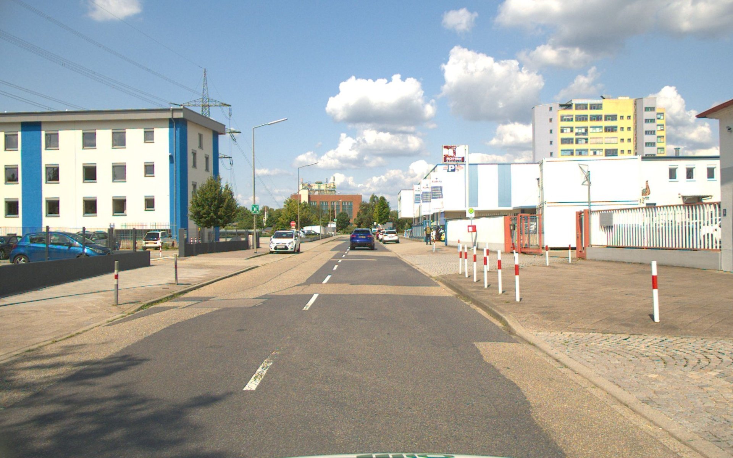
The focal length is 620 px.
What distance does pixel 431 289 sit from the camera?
17.6m

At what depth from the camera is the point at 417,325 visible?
10583mm

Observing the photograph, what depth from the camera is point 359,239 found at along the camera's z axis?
4794 centimetres

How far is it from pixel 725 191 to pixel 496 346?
506 inches

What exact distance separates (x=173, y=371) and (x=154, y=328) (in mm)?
3715

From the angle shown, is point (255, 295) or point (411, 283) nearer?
point (255, 295)

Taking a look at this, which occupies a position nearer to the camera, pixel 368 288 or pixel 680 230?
pixel 368 288

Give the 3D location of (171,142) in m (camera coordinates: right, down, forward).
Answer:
(-18.75, -7.42, 57.67)

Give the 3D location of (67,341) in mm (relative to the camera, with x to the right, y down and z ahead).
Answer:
(-4906, 1779, 9925)

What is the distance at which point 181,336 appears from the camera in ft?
31.9

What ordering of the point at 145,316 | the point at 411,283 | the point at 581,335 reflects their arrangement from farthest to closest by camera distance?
1. the point at 411,283
2. the point at 145,316
3. the point at 581,335

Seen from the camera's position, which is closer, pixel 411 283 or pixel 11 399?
pixel 11 399

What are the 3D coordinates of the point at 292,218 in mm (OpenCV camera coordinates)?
(-10341, -892, 79429)

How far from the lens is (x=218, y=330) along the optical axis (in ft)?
33.1

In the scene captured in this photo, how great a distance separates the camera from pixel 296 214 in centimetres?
7937

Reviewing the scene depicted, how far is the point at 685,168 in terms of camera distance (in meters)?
62.9

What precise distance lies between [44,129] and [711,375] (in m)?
62.6

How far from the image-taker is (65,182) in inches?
2296

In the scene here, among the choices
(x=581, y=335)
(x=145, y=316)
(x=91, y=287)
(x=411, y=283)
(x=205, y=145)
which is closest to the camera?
(x=581, y=335)

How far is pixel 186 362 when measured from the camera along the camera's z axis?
25.0 feet

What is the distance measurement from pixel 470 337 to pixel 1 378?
20.6ft

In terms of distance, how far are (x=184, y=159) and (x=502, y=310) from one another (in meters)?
51.9

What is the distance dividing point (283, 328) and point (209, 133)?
5869cm
